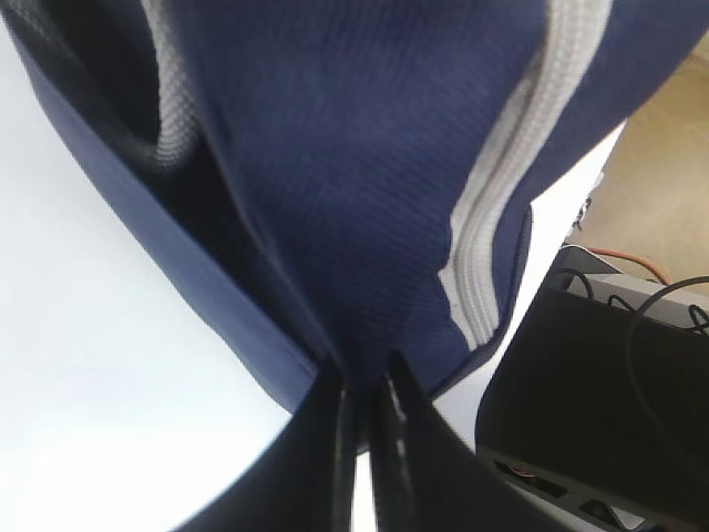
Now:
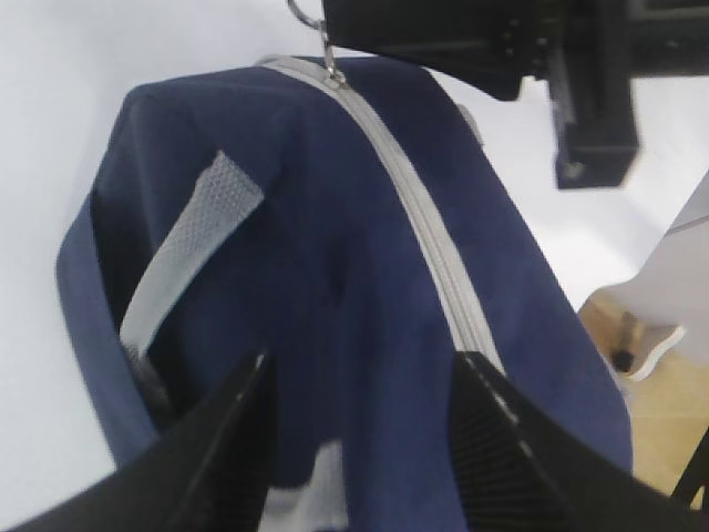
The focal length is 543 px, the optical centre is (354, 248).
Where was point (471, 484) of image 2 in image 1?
on the gripper
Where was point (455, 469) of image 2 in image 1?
on the gripper
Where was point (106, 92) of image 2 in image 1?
out of view
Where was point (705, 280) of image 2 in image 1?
out of view
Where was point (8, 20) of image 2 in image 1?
out of view
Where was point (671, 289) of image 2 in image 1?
out of view
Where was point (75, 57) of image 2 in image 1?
out of view
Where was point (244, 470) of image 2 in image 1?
on the gripper
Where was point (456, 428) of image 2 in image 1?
on the gripper
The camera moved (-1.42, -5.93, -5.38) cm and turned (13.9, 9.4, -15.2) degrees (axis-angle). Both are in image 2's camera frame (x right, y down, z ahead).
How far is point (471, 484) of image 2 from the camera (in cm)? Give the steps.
Match in image 1: it moves with the camera, so can't triangulate
Estimated depth ≈ 10.3 cm
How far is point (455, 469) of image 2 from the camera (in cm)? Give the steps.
Match in image 1: it moves with the camera, so can't triangulate
Estimated depth ≈ 11.3 cm
